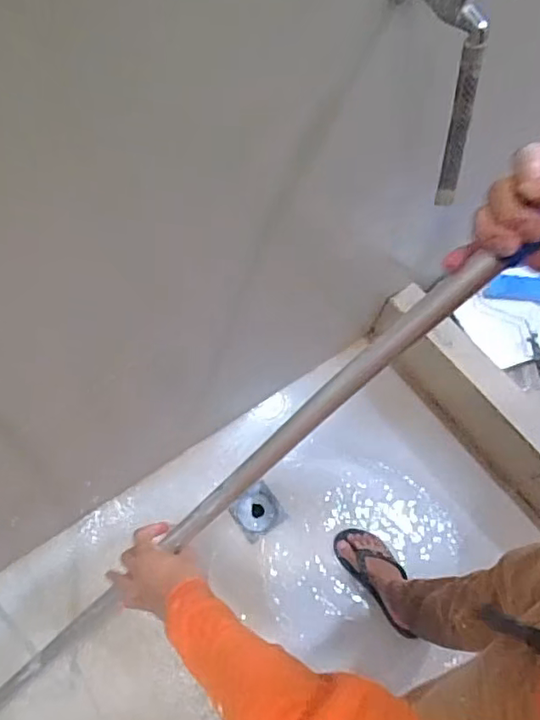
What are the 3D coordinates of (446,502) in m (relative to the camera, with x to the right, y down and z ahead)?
(0.405, 0.345, 1.381)

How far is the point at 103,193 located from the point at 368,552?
951 mm

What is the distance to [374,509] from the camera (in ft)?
4.488

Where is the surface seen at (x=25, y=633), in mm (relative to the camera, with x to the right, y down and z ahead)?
(-519, 578, 1073)

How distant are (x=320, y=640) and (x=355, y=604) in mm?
112

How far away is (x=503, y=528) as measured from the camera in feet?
4.475

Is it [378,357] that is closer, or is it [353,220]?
[378,357]

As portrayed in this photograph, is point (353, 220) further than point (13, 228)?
Yes

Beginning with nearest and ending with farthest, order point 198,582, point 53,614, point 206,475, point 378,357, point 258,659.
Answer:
point 258,659 → point 378,357 → point 198,582 → point 53,614 → point 206,475

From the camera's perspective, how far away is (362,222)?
1.184 m

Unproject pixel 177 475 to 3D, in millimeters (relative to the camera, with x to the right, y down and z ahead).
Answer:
(-241, 293, 1349)

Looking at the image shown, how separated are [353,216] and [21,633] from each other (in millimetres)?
1098

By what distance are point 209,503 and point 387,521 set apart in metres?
0.900

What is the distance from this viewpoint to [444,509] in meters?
1.374

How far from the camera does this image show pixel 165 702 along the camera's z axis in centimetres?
111.9

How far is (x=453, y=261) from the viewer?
432 millimetres

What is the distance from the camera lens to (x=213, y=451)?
1.383m

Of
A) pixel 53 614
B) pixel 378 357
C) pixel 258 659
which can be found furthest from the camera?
pixel 53 614

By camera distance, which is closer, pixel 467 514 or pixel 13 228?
pixel 13 228

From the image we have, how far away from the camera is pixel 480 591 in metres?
0.941

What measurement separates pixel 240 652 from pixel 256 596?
901 mm

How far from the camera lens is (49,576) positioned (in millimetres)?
1177

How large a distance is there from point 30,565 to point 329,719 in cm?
106.4
